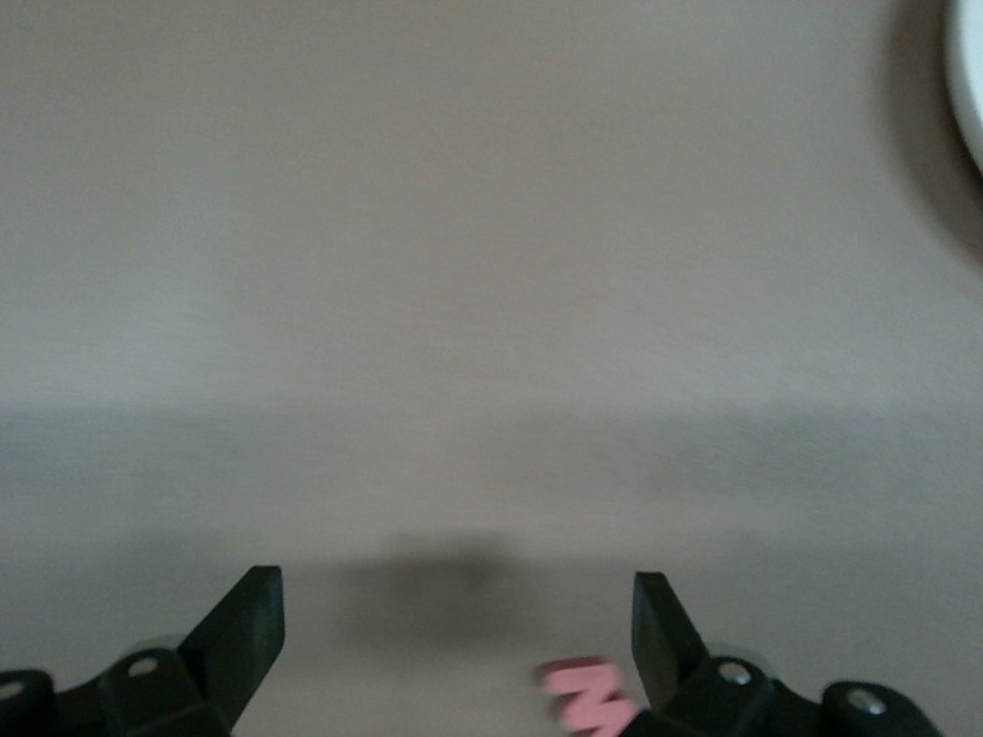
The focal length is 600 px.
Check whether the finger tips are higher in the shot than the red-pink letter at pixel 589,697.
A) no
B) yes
B)

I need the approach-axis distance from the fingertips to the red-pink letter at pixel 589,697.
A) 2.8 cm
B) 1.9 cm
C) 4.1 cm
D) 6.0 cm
C)

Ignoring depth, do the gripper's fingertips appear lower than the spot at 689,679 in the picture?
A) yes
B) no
B)

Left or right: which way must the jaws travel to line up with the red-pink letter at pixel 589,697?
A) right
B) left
A)

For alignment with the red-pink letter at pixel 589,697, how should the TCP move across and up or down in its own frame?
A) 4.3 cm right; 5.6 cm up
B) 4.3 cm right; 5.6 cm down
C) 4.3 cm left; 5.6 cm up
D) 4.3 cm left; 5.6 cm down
B)

